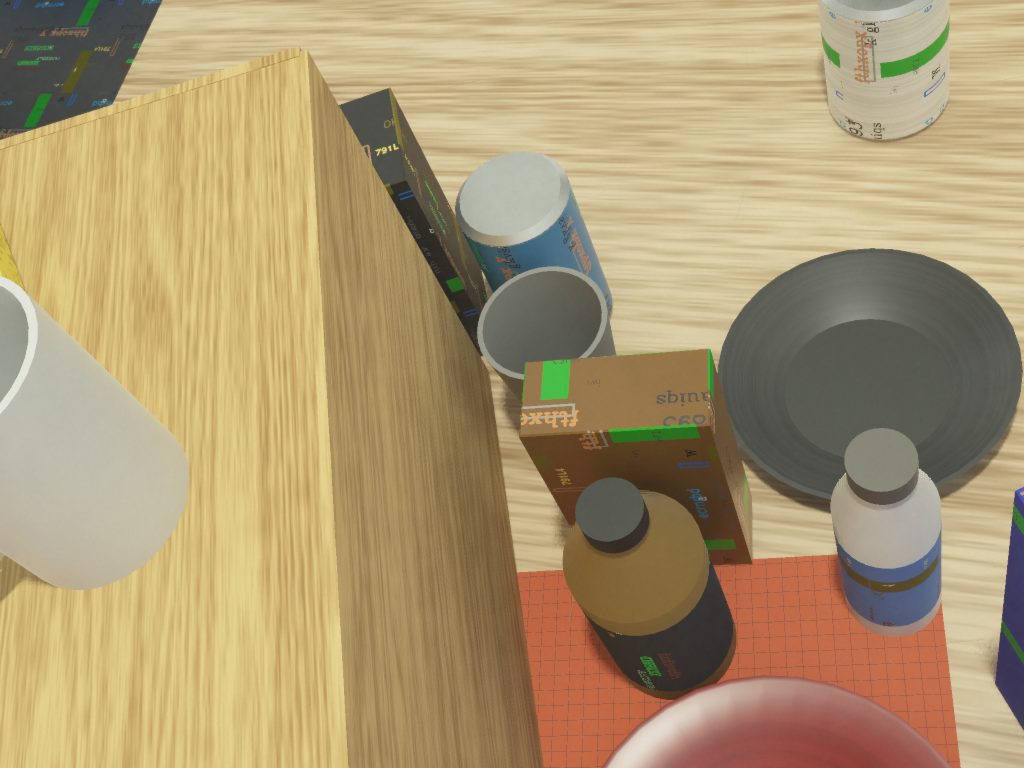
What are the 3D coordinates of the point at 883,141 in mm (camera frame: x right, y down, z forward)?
(234, -152, 825)

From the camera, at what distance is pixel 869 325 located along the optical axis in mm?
757

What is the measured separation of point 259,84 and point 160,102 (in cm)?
4.9

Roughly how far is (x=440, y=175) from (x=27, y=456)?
54.6cm

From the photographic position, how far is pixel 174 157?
22.48 inches

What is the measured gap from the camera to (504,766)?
600 mm

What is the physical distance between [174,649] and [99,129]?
0.864 ft

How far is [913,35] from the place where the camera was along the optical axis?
0.747m

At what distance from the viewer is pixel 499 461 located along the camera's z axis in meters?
0.775

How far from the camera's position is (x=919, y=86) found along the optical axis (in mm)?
783

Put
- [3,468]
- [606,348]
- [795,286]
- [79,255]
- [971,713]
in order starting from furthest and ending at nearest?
1. [795,286]
2. [606,348]
3. [971,713]
4. [79,255]
5. [3,468]

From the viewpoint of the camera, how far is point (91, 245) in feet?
1.829

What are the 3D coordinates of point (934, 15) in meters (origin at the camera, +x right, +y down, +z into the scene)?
(0.240, -0.209, 0.744)

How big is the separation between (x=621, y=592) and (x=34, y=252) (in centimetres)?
29.5

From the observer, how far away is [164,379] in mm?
508

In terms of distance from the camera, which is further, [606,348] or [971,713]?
[606,348]

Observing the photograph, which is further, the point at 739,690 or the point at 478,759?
the point at 739,690

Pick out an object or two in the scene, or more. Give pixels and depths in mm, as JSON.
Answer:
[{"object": "bottle", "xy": [649, 588], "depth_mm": 577}]
